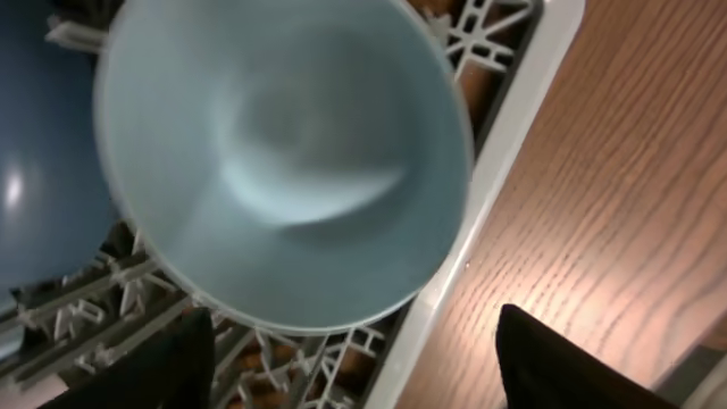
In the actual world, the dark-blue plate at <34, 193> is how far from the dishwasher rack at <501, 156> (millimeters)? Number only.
238
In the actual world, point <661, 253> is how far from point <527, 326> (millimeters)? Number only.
202
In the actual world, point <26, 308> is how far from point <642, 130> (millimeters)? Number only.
462
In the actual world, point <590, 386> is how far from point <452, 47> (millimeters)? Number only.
187
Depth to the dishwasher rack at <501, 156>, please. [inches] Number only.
7.9
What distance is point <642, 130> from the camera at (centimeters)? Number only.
21.1
